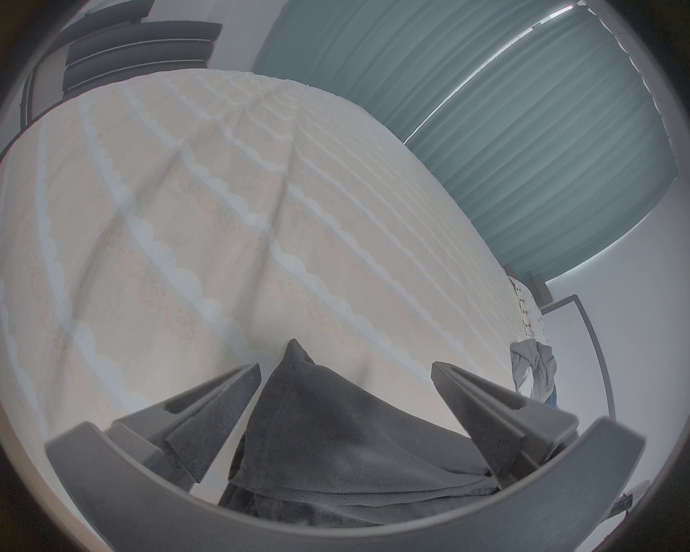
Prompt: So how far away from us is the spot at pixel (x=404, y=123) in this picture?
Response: 40.5 inches

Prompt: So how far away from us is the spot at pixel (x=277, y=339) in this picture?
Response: 4.9 inches

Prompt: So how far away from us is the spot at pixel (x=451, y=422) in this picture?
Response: 7.0 inches

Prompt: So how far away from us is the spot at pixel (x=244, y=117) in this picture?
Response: 8.4 inches

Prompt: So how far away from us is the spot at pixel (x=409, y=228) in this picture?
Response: 12.8 inches

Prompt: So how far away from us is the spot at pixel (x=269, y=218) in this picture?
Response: 6.1 inches

